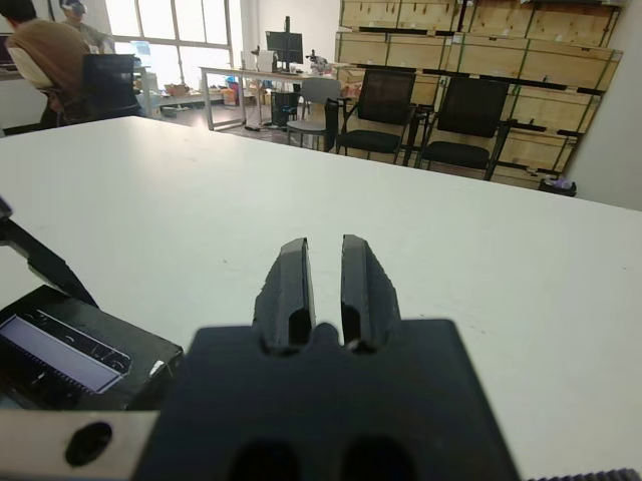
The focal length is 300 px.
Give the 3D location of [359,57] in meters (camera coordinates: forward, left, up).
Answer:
(2.845, -0.268, 1.915)

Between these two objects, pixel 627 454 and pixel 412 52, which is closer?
pixel 627 454

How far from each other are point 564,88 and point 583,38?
44.1cm

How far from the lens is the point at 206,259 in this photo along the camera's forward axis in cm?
28.5

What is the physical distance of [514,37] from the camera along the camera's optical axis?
2.18 meters

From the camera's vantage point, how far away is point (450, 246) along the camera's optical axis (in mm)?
346

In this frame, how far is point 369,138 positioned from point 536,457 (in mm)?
2458

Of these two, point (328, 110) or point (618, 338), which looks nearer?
point (618, 338)

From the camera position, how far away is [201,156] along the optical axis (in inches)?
22.39

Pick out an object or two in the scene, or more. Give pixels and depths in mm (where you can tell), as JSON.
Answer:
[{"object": "seated person", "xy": [40, 50], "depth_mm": 1572}, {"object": "lid", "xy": [69, 351]}]

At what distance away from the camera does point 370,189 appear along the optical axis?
47.9cm

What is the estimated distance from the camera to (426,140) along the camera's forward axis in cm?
243.6

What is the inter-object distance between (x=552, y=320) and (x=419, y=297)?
0.11 metres

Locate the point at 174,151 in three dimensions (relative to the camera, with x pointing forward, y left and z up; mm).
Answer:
(583, 309, 207)

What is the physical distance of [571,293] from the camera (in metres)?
0.28

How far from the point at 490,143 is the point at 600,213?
219.4 cm

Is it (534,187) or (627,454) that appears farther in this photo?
(534,187)

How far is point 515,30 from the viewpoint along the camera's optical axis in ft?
7.55
